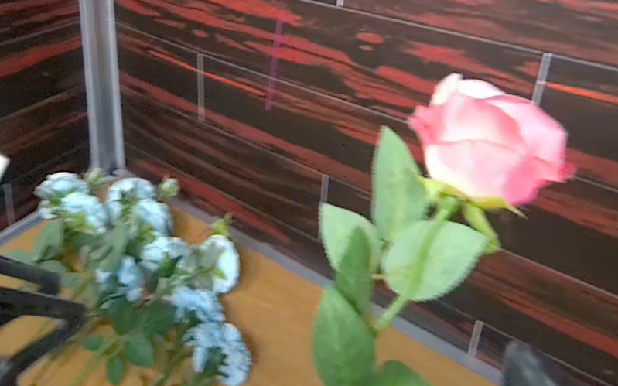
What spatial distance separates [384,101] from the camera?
2.087ft

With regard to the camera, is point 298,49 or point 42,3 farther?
point 42,3

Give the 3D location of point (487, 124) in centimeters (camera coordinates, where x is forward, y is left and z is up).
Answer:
(25.9, -8.4, 3.3)

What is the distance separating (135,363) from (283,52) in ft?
1.324

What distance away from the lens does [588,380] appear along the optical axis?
0.670 metres

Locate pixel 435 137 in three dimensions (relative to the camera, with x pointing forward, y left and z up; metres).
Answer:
(0.277, -0.064, 0.029)

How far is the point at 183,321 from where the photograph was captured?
68.0 centimetres

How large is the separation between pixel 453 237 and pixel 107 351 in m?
0.512

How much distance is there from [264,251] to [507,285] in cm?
34.2

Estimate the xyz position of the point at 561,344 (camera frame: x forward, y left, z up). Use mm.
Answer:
(667, -279, -149)

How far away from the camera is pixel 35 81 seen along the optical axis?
2.674ft

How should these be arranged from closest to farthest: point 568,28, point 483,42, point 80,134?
point 568,28
point 483,42
point 80,134

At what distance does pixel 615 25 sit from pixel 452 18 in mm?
142

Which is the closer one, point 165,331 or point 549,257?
point 549,257

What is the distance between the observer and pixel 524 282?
2.150 feet

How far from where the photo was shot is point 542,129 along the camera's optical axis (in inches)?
10.35

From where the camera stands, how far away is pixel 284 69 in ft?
2.270

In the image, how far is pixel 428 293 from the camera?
0.296 meters

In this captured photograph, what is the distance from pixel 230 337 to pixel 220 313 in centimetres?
5.1

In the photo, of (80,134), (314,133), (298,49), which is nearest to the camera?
(298,49)

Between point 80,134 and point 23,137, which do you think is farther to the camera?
point 80,134

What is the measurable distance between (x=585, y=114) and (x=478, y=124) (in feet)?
1.094

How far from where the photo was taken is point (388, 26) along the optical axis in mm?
589
